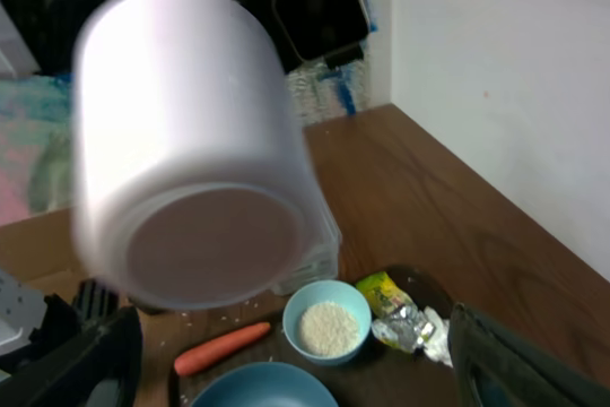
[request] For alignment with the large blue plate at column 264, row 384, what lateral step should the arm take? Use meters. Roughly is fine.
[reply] 0.04 meters to the left.
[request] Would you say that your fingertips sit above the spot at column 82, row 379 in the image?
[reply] Yes.
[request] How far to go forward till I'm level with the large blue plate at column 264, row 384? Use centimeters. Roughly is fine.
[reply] About 25 centimeters.
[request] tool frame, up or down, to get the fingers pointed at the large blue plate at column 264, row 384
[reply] Down.
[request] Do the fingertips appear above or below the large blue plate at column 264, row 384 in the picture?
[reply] Above.
